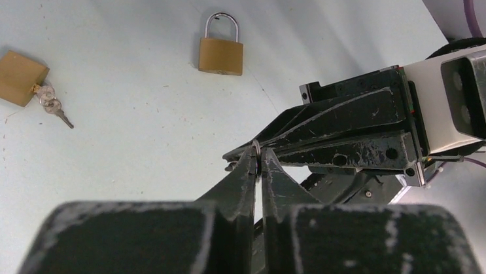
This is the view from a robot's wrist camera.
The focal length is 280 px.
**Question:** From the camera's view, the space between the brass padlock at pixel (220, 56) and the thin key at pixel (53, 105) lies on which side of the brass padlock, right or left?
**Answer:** left

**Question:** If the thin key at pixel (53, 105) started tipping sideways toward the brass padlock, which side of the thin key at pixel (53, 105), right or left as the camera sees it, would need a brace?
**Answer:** right

